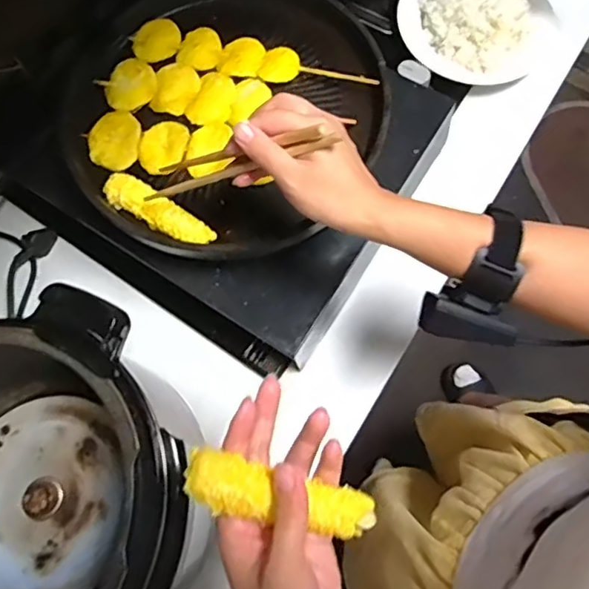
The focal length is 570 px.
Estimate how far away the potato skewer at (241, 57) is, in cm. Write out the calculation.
Edges: (130, 41), (379, 80)
True size ≈ 27.5 cm
Size in the image = √((379 − 130)² + (80 − 41)²) = 252 px
Depth = focal length × true size ÷ size in the image = 570 × 27.5 ÷ 252 = 62.2 cm
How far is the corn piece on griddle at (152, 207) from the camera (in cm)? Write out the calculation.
Edges: (105, 181), (213, 242)
True size ≈ 12.0 cm
Size in the image = √((213 − 105)² + (242 − 181)²) = 124 px
Depth = focal length × true size ÷ size in the image = 570 × 12.0 ÷ 124 = 55.2 cm
